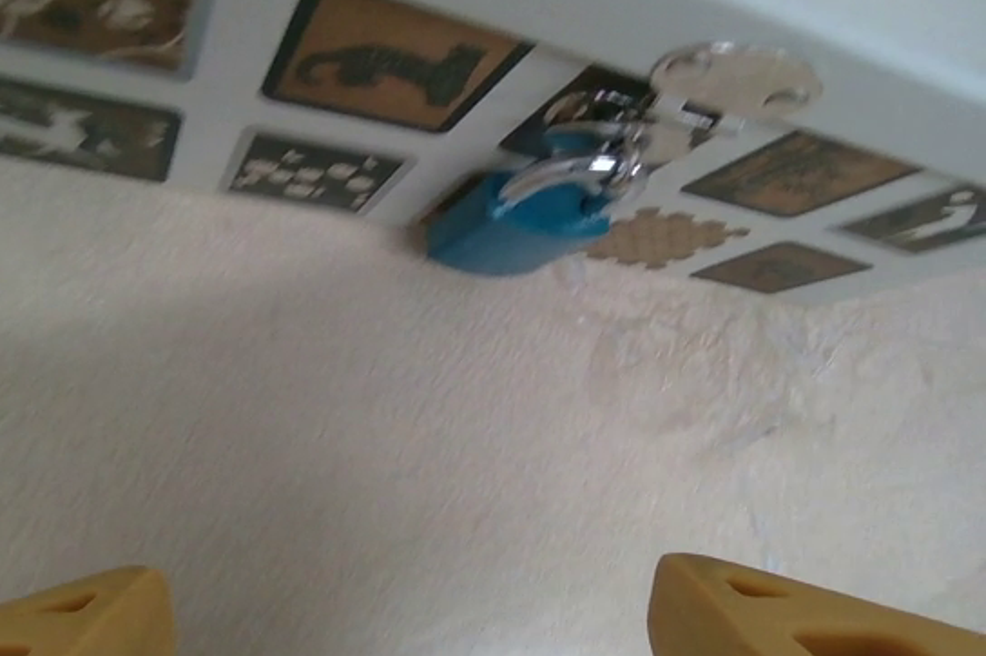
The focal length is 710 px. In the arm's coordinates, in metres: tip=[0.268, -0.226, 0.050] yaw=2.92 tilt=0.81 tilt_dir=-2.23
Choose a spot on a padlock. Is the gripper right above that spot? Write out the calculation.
Padlock: pixel (512, 225)
Spot straight below the gripper: (322, 572)
Offset right in the picture ~ 0.020 m
Offset up in the picture ~ 0.058 m
Picture right, in the arm's axes = (cos(yaw), sin(yaw)) = (cos(2.92), sin(2.92)) = (-0.976, 0.220)
Picture up, in the arm's axes = (-sin(yaw), cos(yaw)) = (-0.220, -0.976)
Move = offset right * picture right + offset up * picture up = 0.020 * (-0.976, 0.220) + 0.058 * (-0.220, -0.976) = (-0.032, -0.052) m
Target = tip + move = (0.268, -0.226) + (-0.032, -0.052) = (0.236, -0.278) m
Distance to move = sqrt((-0.032)**2 + (-0.052)**2) = 0.061 m
Lined up (within 0.02 m)? 0.061 >= 0.02, so no
